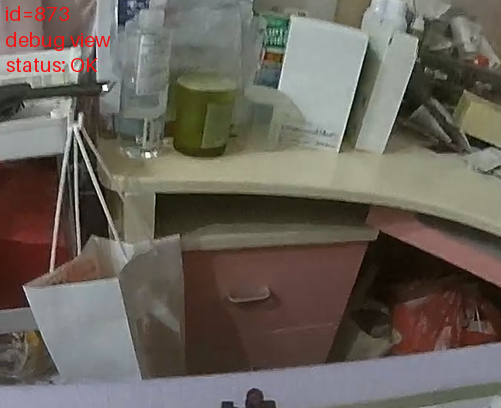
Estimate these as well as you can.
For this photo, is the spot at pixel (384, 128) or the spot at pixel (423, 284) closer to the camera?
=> the spot at pixel (384, 128)
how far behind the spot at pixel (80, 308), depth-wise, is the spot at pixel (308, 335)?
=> 12.3 inches
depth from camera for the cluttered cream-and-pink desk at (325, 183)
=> 23.8 inches
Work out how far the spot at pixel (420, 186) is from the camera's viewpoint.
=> 25.7 inches
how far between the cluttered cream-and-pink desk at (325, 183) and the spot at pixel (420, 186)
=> 6.3 inches
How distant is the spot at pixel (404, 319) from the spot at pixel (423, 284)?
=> 3.6 inches
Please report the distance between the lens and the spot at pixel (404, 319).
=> 37.5 inches
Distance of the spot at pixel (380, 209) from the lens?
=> 26.8 inches
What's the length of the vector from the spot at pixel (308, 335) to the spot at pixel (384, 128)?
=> 15.0 inches
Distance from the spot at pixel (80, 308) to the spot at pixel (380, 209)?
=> 17.7 inches
